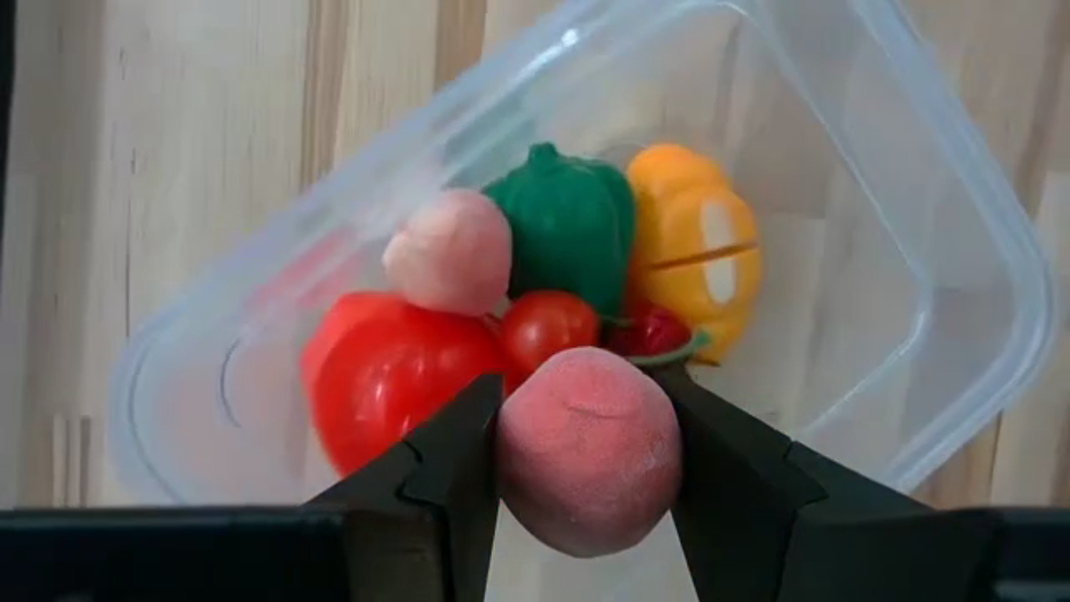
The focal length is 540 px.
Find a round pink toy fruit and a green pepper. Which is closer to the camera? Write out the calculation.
Round pink toy fruit: pixel (589, 432), depth ≈ 8.1 cm
Green pepper: pixel (562, 198), depth ≈ 14.5 cm
Depths: 8.1 < 14.5
Closer: round pink toy fruit
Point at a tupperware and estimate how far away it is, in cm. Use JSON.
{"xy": [893, 345], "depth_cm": 20.6}
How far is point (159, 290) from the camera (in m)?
0.17
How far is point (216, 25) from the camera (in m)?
0.17
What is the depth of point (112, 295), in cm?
17.3
